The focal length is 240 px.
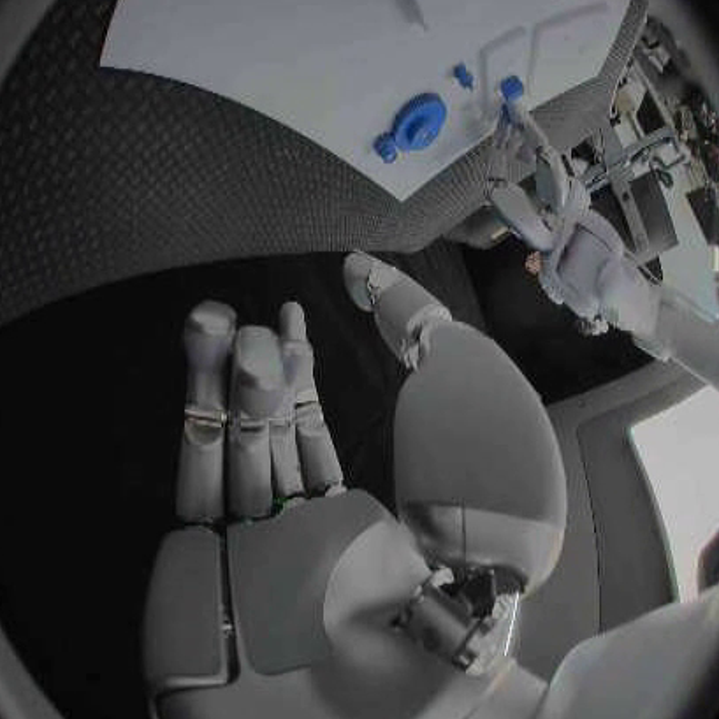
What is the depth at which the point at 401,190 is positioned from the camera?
32.8 cm

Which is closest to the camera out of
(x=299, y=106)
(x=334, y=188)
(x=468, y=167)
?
(x=299, y=106)

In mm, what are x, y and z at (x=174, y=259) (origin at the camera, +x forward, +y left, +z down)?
(193, 195, -85)

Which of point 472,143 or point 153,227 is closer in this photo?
point 153,227

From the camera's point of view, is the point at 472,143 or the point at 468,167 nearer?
the point at 472,143

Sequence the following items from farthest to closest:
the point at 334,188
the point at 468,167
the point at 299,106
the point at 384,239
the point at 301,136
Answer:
the point at 384,239, the point at 468,167, the point at 334,188, the point at 301,136, the point at 299,106

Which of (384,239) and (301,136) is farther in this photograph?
(384,239)

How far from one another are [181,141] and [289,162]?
10.0cm

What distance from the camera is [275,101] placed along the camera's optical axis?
0.376 feet

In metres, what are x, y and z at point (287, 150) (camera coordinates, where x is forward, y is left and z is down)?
(0.168, 0.061, -0.147)

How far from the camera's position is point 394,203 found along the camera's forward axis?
0.367 m

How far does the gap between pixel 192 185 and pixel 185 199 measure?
0.56 inches

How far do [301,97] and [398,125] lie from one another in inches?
3.96

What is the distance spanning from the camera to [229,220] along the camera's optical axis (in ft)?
0.666

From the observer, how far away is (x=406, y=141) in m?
0.197

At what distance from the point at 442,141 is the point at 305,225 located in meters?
0.205

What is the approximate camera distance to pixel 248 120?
122 mm

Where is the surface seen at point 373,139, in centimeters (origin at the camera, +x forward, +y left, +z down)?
(19.8, -1.6, -17.8)

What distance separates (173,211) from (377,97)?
0.622 feet

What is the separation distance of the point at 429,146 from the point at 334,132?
0.149 metres

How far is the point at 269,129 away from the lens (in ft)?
0.456

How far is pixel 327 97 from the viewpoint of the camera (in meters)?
0.132

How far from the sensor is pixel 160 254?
0.565 feet
